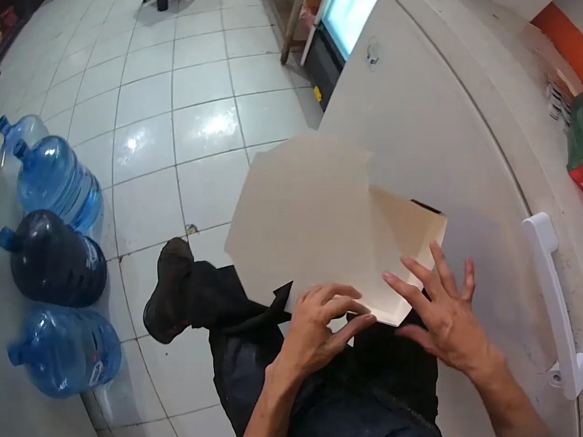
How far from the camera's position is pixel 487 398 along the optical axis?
235 millimetres

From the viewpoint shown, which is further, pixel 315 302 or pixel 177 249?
pixel 177 249

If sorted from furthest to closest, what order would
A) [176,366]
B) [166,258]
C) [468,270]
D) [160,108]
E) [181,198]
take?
[160,108] → [181,198] → [176,366] → [166,258] → [468,270]

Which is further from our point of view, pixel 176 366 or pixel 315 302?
pixel 176 366

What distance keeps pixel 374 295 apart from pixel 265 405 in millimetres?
238

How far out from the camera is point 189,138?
1137mm

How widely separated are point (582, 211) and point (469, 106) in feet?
0.814

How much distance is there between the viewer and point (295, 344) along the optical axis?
33.5 centimetres

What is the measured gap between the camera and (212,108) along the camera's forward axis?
1.214 m

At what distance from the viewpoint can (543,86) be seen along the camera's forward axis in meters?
0.344

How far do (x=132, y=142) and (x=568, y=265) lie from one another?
142.4 centimetres

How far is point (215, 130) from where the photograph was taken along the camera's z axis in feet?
3.837

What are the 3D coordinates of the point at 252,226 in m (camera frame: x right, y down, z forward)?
(-0.060, 0.012, 0.439)

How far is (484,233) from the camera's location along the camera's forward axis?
0.395m

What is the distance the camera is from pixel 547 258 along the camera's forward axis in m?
0.245

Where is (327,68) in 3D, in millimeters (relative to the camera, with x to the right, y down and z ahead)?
(118, -623, 1063)

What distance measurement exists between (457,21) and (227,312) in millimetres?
679

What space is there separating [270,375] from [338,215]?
0.249 meters

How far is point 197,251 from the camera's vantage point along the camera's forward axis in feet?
3.171

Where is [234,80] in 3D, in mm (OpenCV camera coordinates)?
(-313, -678, 1288)

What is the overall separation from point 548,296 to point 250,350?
45.7cm

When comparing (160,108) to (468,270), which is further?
(160,108)

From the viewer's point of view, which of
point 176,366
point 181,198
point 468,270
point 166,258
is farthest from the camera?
point 181,198
